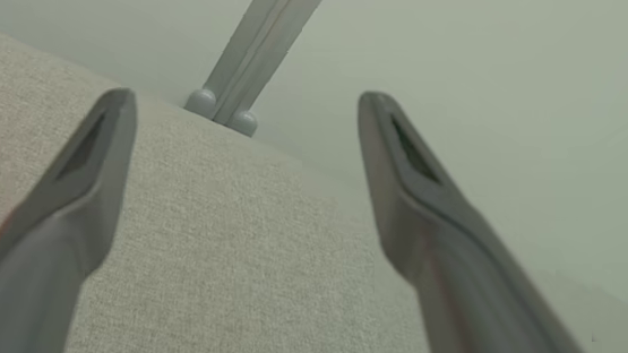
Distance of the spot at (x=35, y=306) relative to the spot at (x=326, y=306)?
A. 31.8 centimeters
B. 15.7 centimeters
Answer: A
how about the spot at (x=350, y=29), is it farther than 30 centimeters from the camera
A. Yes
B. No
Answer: A
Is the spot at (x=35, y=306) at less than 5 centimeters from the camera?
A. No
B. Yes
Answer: A
